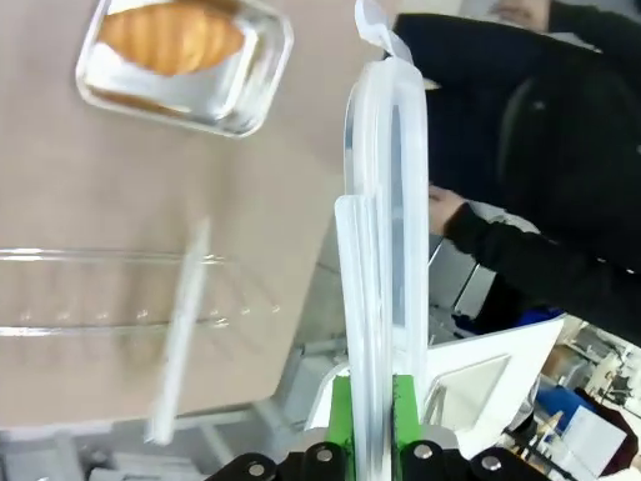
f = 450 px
**In the actual world, pixel 334,79 is how far from the container at 250,93 in millimeters? Number only.**
113

**Is the container at 250,93 more distant from the camera than 800 mm? Answer yes or no.**
no

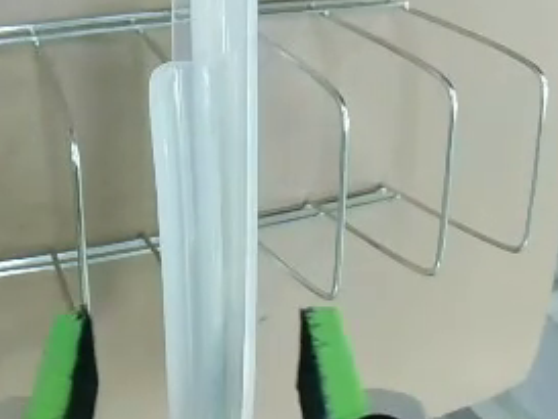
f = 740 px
**In the actual world, pixel 520,88 is how far from pixel 266,307 in millimeters? Number only.**
161

**Is pixel 276,291 more distant from the camera than 200 mm? Answer yes or no.**
yes

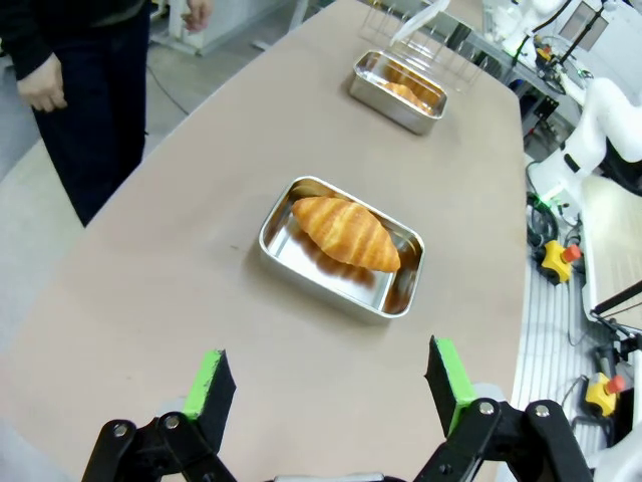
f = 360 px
**In the actual world, pixel 512,333 is how far from pixel 384,322 in millimeters? Number only.**
225

**Is pixel 512,333 more distant from the camera than 200 mm? Answer yes or no.**
yes

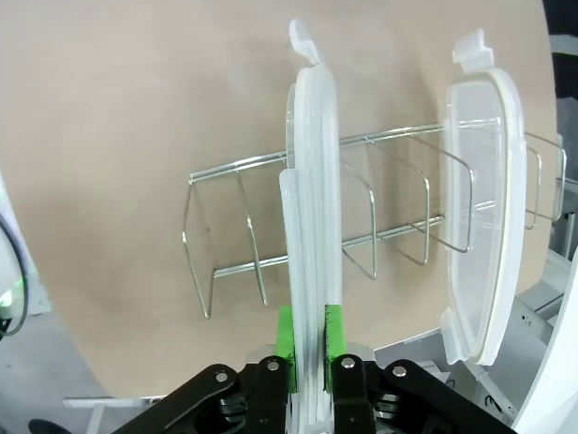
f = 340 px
**In the actual world, pixel 52,339 is how far from pixel 563,302 in millimeters? Number only.**
1765

**Is pixel 187,313 more distant from the camera than 400 mm? Answer yes or no.**
no

